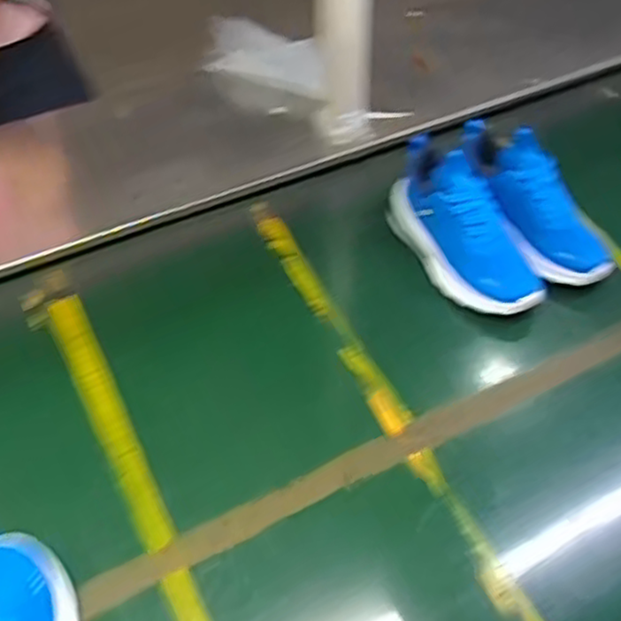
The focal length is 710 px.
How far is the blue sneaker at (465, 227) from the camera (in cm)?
79.5
